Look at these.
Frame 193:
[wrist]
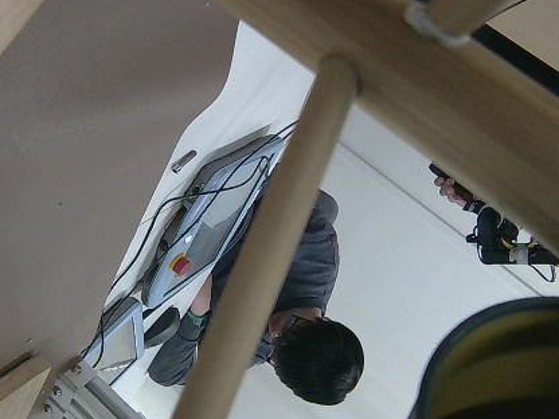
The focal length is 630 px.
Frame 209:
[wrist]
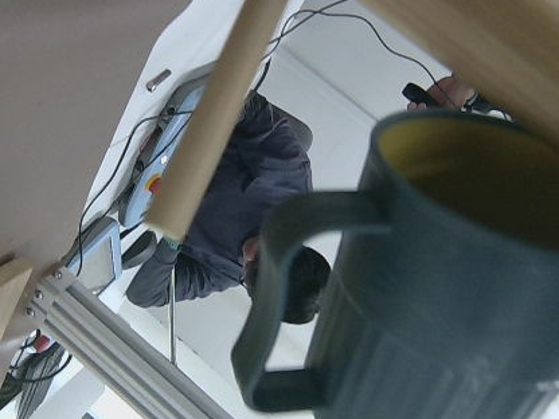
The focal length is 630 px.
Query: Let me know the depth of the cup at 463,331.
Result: 6.1 inches.
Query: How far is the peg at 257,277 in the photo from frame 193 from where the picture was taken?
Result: 4.6 inches.
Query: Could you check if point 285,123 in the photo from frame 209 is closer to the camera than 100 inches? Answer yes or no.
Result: Yes.
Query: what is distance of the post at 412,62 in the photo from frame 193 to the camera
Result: 4.9 inches.
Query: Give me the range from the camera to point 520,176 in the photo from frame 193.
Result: 4.8 inches.
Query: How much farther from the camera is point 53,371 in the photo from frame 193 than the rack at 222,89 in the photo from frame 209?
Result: 15.6 inches.
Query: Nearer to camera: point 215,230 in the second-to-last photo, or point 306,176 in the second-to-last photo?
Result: Point 306,176 in the second-to-last photo.
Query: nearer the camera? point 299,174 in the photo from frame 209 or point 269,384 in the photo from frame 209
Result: Point 269,384 in the photo from frame 209.
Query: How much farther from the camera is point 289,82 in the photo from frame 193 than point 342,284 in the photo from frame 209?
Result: 29.7 inches.
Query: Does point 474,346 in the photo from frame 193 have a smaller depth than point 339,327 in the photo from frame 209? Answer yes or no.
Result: Yes.
